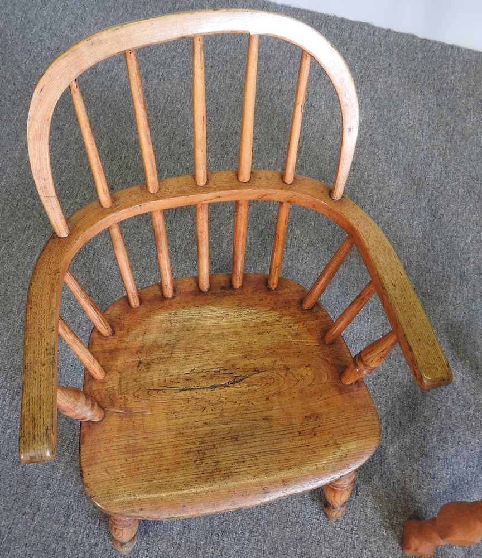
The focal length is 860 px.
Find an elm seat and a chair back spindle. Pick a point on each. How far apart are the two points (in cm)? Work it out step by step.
Elm seat: at (218, 401), depth ≈ 94.5 cm
Chair back spindle: at (199, 158), depth ≈ 87.8 cm
Difference across the image ≈ 25.7 cm
Depth difference = 94.5 - 87.8 = 6.7 cm
Distance = √(difference across the image² + depth difference²) = √(25.7² + 6.7²) = 26.6 cm
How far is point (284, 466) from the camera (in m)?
0.901
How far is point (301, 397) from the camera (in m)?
0.949
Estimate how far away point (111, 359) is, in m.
0.972
